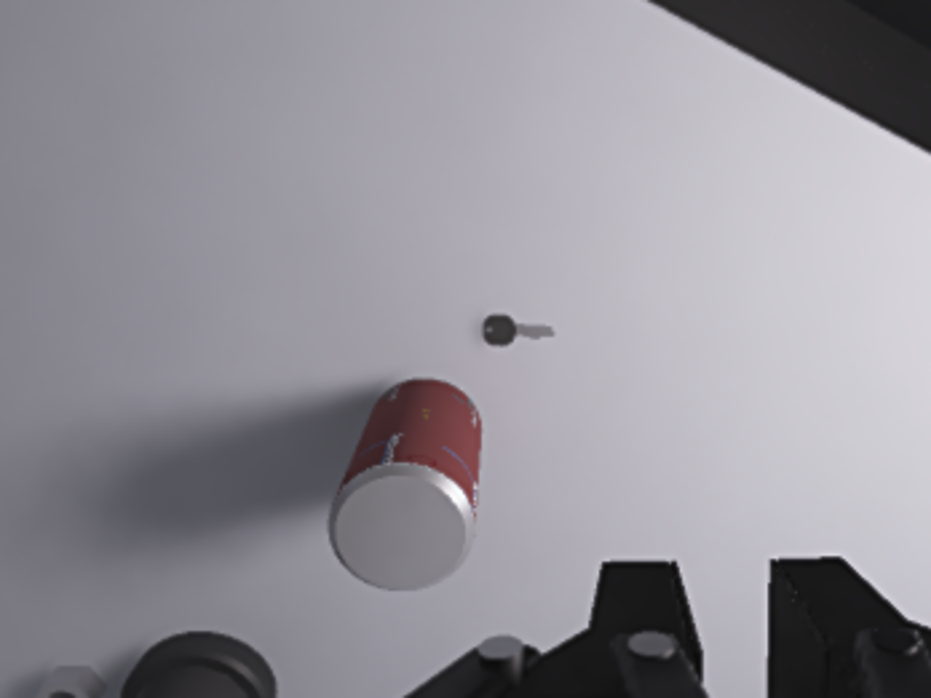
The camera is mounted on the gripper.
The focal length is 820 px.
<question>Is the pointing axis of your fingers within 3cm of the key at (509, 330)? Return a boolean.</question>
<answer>False</answer>
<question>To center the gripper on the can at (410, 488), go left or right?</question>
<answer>Left.</answer>
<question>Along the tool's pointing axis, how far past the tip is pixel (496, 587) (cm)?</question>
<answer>Roughly 38.9cm.</answer>
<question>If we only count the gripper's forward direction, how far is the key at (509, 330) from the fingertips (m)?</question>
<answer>Roughly 0.360m.</answer>
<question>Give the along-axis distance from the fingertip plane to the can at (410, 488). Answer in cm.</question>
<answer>Roughly 24.5cm.</answer>
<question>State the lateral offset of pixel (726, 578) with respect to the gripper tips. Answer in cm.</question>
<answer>7.6cm right.</answer>
